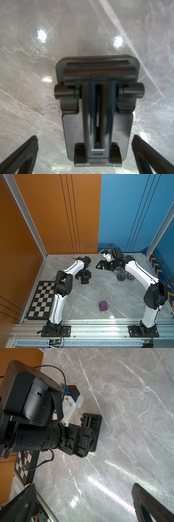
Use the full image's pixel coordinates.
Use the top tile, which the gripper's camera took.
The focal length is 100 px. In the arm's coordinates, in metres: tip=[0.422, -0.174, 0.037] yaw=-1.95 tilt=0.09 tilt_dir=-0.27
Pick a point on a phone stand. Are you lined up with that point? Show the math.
Phone stand: at (97, 105)
Where the gripper would land: (85, 140)
Offset right in the image ~ 0.009 m
Offset up in the image ~ 0.039 m
Image right, in the arm's axes = (cos(yaw), sin(yaw)) = (cos(-1.95), sin(-1.95)) = (-0.370, -0.929)
Image up, in the arm's axes = (-sin(yaw), cos(yaw)) = (0.929, -0.370)
Move = offset right * image right + offset up * image up = 0.009 * (-0.370, -0.929) + 0.039 * (0.929, -0.370) = (0.033, -0.023) m
Goal = tip + move = (0.422, -0.174) + (0.033, -0.023) = (0.455, -0.197) m
Distance to move = sqrt(0.033**2 + (-0.023)**2) = 0.040 m
Lined up (within 0.02 m)? 0.040 >= 0.02, so no
